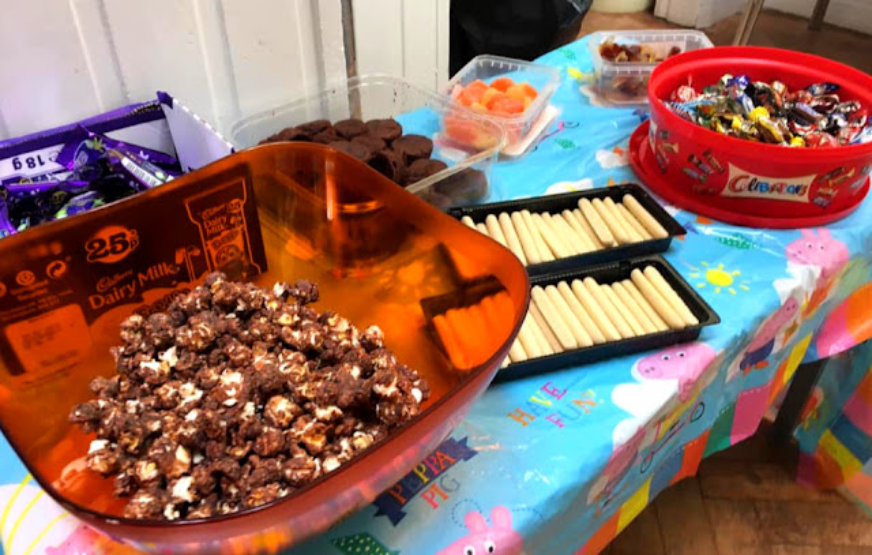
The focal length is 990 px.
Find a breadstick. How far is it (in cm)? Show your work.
Pixel: (596, 311)
Edges: (572, 281), (616, 340)
Size in pixels = √((616 − 572)² + (340 − 281)²) = 74 px
Physical size ≈ 5.3 cm
Distance from the camera = focal length × physical size ÷ size in pixels = 990 × 5.3 ÷ 74 = 70.9 cm
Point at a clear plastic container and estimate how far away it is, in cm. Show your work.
Pixel: (413, 122)
Edges: (239, 122), (497, 154)
Size in pixels = √((497 − 239)² + (154 − 122)²) = 260 px
Physical size ≈ 23.9 cm
Distance from the camera = focal length × physical size ÷ size in pixels = 990 × 23.9 ÷ 260 = 91.0 cm
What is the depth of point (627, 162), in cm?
91.4
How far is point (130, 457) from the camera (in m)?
0.55
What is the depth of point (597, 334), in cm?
70.1
